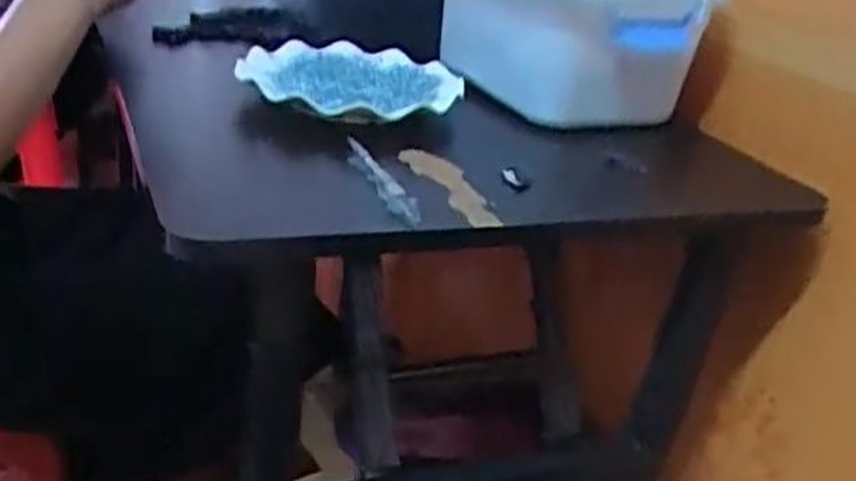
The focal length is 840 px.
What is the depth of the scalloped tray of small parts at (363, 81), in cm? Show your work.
Edge pixels: (234, 71), (464, 88)
True size ≈ 19.6 cm
Size in the image = √((464 − 234)² + (88 − 71)²) = 231 px
Distance = focal length × true size ÷ size in the image = 840 × 19.6 ÷ 231 = 71.3 cm
